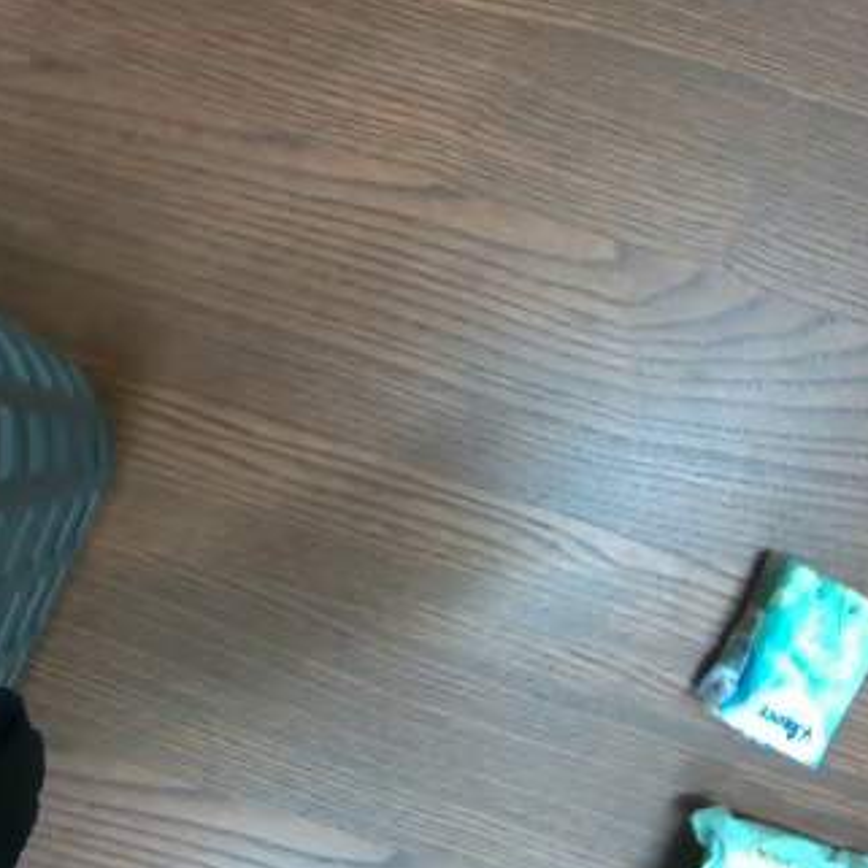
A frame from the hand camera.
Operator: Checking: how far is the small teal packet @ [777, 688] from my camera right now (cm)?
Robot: 35.5 cm
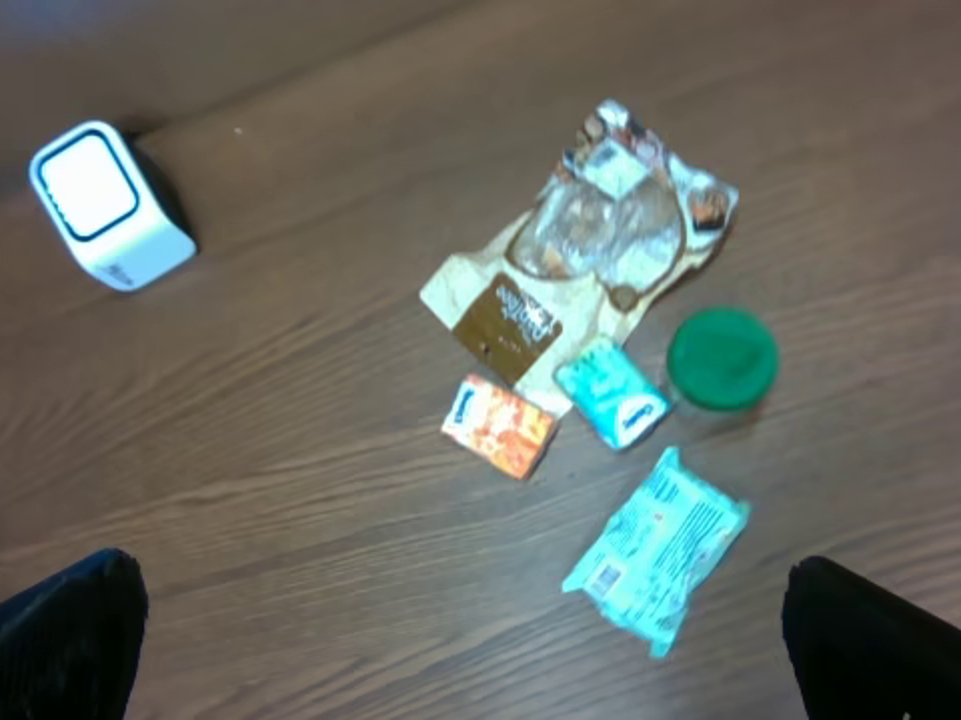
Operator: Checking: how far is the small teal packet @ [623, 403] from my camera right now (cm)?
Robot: 46.3 cm
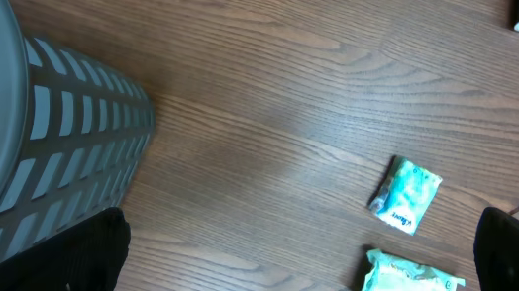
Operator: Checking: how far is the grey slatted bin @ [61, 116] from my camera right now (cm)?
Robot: 17.4 cm
